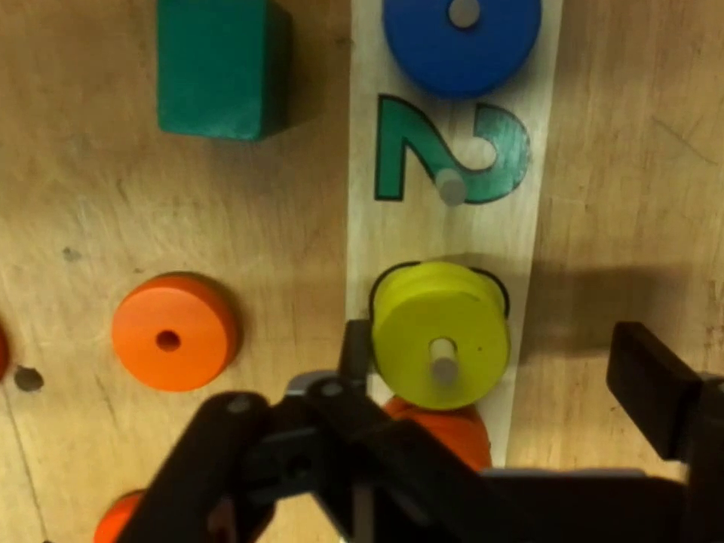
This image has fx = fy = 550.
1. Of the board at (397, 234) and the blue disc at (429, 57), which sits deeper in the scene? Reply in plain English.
Between the board at (397, 234) and the blue disc at (429, 57), the object deeper in the scene is the board.
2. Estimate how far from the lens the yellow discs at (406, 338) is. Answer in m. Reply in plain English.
The camera is separated from the yellow discs at (406, 338) by 0.147 meters.
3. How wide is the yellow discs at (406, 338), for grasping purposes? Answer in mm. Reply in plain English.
A grasp on the yellow discs at (406, 338) requires a jaw opening of about 37 millimeters.
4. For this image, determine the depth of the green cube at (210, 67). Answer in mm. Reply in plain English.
Looking through the camera, the green cube at (210, 67) is about 121 millimeters away.
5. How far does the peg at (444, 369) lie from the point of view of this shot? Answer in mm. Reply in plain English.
The estimated depth of the peg at (444, 369) from the camera is 144 millimeters.
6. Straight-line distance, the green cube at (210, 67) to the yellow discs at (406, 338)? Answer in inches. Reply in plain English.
The distance from the green cube at (210, 67) to the yellow discs at (406, 338) is 3.2 inches.
